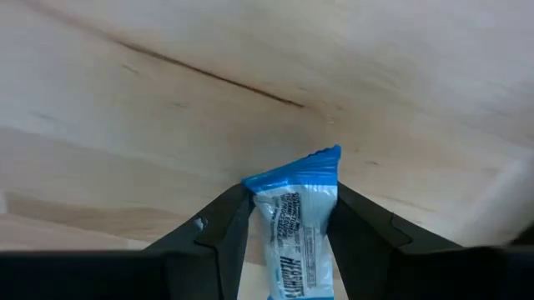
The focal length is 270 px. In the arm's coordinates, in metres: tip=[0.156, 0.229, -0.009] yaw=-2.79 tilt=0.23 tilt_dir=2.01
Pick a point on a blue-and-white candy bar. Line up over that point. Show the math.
Blue-and-white candy bar: at (294, 227)
Going straight down, the gripper lands at: (291, 194)
Gap right in the image ≈ -0.001 m
Gap up in the image ≈ 0.001 m
Image right, in the arm's axes = (cos(yaw), sin(yaw)) = (cos(-2.79), sin(-2.79)) = (-0.939, -0.344)
Image up, in the arm's axes = (-sin(yaw), cos(yaw)) = (0.344, -0.939)
Move = gap right * image right + gap up * image up = -0.001 * (-0.939, -0.344) + 0.001 * (0.344, -0.939) = (0.001, -0.001) m
New position = tip + move = (0.156, 0.229) + (0.001, -0.001) = (0.157, 0.228) m
Distance to move = sqrt(0.001^2 + (-0.001)^2) = 0.001 m
Lined up before moving (within 0.02 m)? 0.001 < 0.02, so yes
